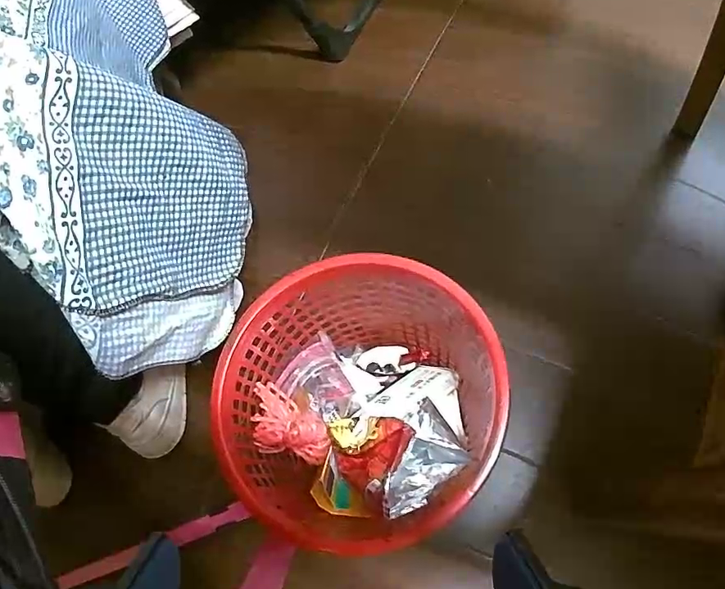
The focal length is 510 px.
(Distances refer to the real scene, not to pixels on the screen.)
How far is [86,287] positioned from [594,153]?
22.87 inches

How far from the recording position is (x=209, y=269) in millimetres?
439

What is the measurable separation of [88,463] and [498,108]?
27.94 inches

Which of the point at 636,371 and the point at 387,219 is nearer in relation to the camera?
the point at 636,371

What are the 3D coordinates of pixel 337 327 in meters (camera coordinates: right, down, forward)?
(-0.022, 0.028, 0.433)

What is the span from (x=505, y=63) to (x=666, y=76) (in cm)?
25.3

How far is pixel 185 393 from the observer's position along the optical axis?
53.8 cm

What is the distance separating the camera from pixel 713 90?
1.558 feet

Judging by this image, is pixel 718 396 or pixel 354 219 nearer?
pixel 718 396

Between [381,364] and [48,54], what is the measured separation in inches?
14.33

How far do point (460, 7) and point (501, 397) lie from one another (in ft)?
2.309

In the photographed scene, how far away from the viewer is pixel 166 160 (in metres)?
0.372

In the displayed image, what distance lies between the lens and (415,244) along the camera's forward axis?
0.578 m

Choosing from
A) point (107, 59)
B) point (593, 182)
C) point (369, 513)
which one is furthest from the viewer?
point (593, 182)

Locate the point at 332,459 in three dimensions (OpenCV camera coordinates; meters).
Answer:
(-0.022, 0.122, 0.361)

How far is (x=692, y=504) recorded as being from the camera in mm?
175

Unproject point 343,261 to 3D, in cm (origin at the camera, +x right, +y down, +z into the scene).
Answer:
(-1.3, -2.4, 36.5)

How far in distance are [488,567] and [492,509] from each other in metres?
0.058

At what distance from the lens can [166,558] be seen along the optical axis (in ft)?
0.305

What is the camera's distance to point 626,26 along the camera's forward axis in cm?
67.3

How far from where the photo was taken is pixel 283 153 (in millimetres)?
673

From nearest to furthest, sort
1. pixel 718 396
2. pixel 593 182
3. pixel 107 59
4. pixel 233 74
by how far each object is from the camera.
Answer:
pixel 718 396 < pixel 107 59 < pixel 593 182 < pixel 233 74
